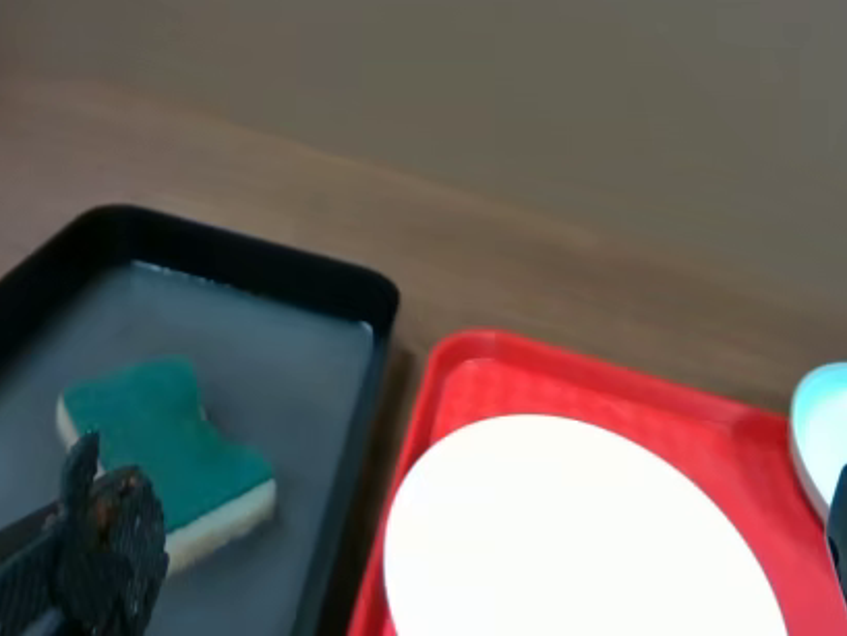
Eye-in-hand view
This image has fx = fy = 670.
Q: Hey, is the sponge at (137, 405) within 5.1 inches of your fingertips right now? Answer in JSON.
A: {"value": false}
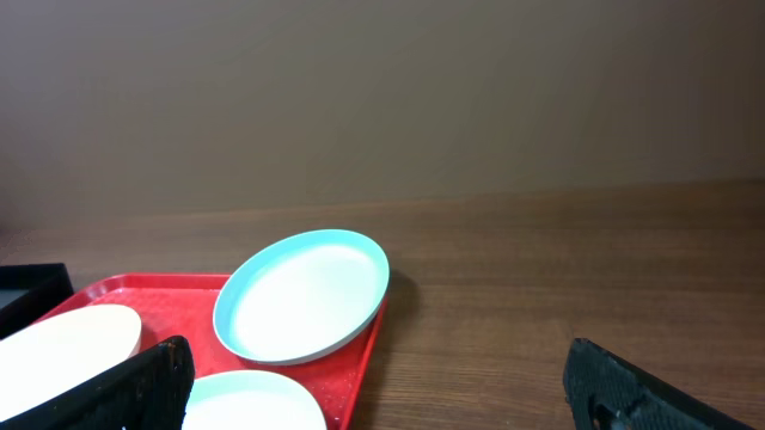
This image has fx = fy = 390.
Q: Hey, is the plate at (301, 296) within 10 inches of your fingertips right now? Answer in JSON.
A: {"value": false}
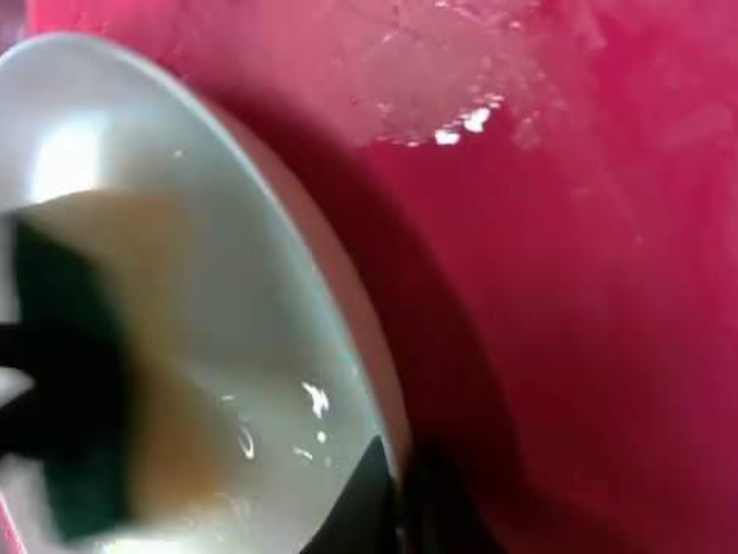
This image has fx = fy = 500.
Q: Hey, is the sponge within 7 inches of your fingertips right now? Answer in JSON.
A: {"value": true}
